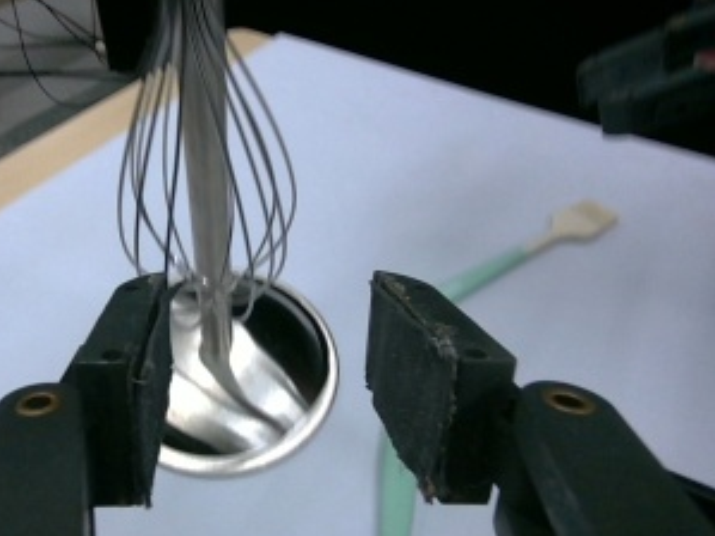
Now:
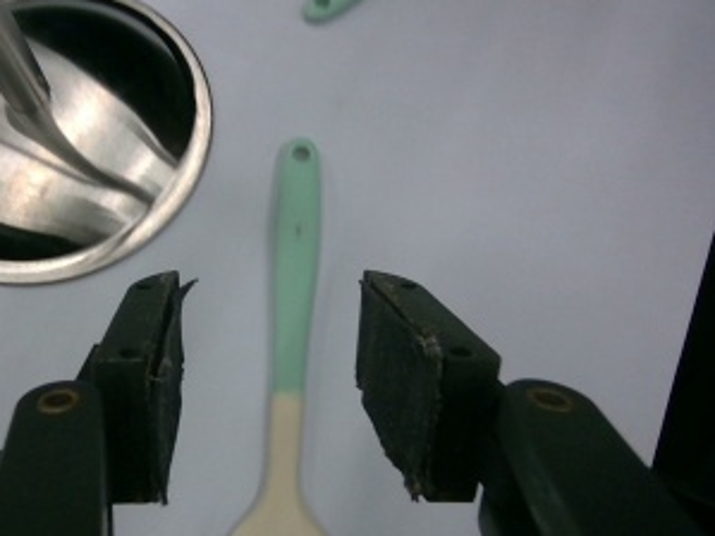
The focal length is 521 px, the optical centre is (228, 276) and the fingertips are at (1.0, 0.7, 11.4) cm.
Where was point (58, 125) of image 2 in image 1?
[230, 366]
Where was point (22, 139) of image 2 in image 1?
[201, 372]
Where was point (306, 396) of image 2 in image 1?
out of view
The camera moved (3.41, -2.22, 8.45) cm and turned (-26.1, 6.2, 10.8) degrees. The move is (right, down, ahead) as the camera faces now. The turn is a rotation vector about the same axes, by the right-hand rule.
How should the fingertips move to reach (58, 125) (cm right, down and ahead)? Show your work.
Same point in image 1: (230, 366)
Lens distortion: small
Without the rotation = (230, 366) rotated by (26.1, -6.2, -10.8) degrees = (166, 128)
Parallax in x = 166 - 58 = 108 px
Pixels from centre = 166 - 228 = -62 px
Depth = (focal length × move right - pixels from centre × move ahead) / parallax = (521 × 3.41 - (-62) × 8.45) / 108 = (1776.61 - (-523.9)) / 108 = 2300.51 / 108 = 21.3 cm
Right of the camera = (x - centre x) × depth / focal length = (58 - 228) × 21.3 / 521 = -7.0 cm
Down from the camera = (y - centre y) × depth / focal length = (125 - 276) × 21.3 / 521 = -6.2 cm
From the fingertips = (right, down, depth) - fingertips = (-7.0, -6.2, 21.3) - (1.0, 0.7, 11.4) = (-8.0, -6.9, 9.9) cm
Would the fingertips close on that exact spot? no
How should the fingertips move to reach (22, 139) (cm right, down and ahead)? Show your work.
Same point in image 1: (201, 372)
Lens distortion: small
Without the rotation = (201, 372) rotated by (26.1, -6.2, -10.8) degrees = (138, 140)
Parallax in x = 138 - 22 = 116 px
Pixels from centre = 138 - 228 = -90 px
Depth = (focal length × move right - pixels from centre × move ahead) / parallax = (521 × 3.41 - (-90) × 8.45) / 116 = (1776.61 - (-760.5)) / 116 = 2537.11 / 116 = 21.9 cm
Right of the camera = (x - centre x) × depth / focal length = (22 - 228) × 21.9 / 521 = -8.7 cm
Down from the camera = (y - centre y) × depth / focal length = (139 - 276) × 21.9 / 521 = -5.8 cm
From the fingertips = (right, down, depth) - fingertips = (-8.7, -5.8, 21.9) - (1.0, 0.7, 11.4) = (-9.7, -6.5, 10.5) cm
Would the fingertips close on that exact spot? no
